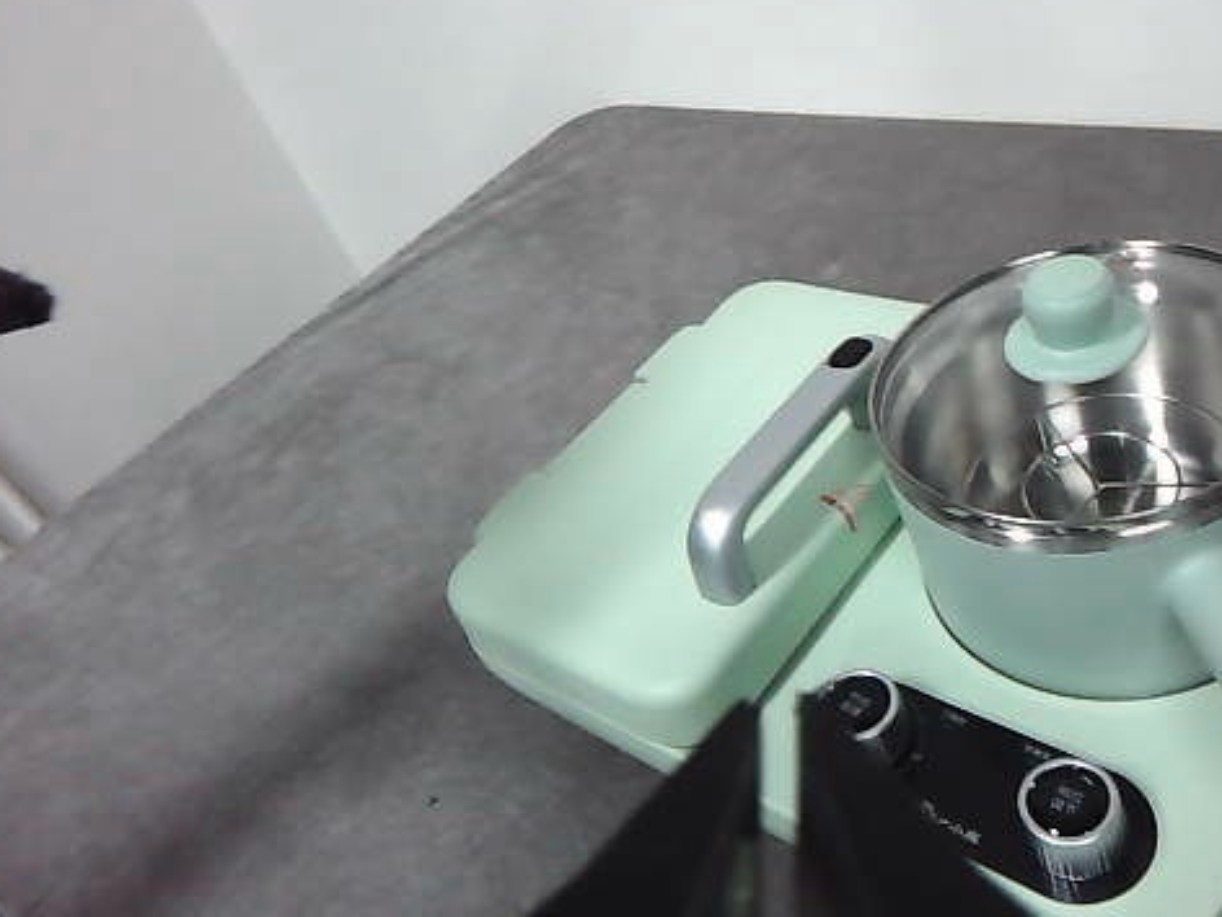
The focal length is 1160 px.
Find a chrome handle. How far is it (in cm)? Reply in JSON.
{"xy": [715, 545], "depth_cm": 45.7}
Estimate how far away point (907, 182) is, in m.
0.85
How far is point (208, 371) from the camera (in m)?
1.54
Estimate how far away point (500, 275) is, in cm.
93.3
